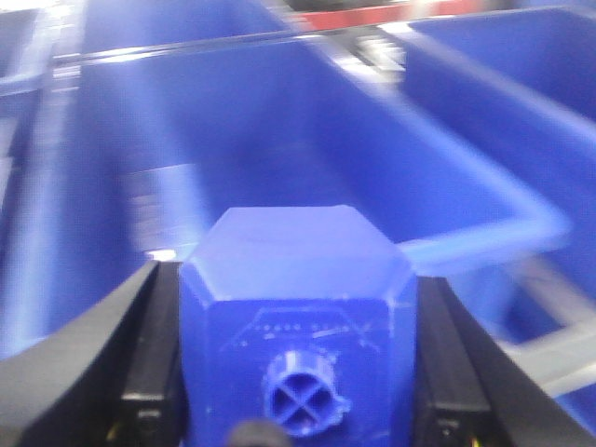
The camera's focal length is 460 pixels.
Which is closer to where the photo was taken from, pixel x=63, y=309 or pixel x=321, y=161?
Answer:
pixel x=63, y=309
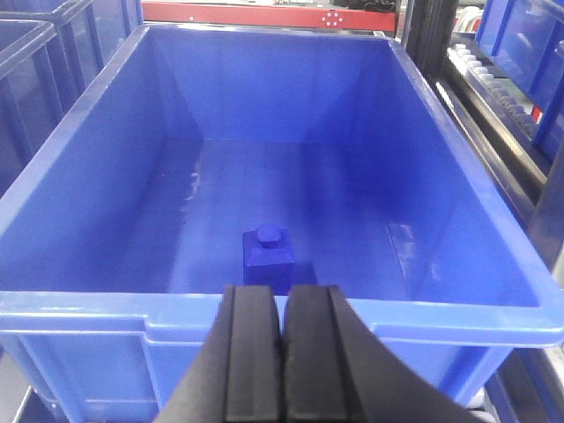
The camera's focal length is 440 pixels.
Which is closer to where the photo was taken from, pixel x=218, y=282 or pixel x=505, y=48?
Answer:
pixel x=218, y=282
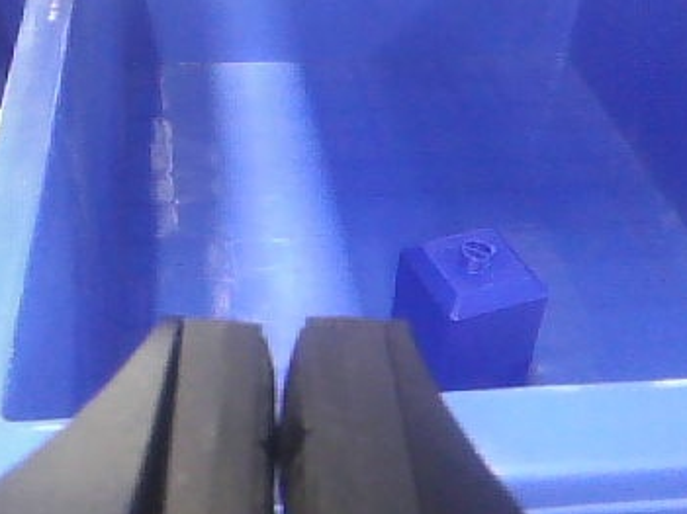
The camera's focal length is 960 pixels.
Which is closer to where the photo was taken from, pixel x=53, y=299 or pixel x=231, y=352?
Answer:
pixel x=231, y=352
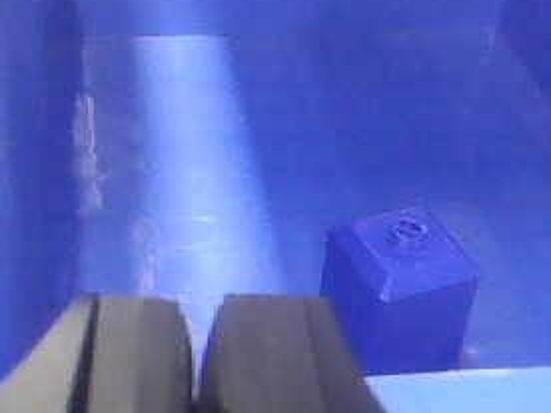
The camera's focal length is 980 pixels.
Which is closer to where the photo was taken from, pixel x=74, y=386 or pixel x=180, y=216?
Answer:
pixel x=74, y=386
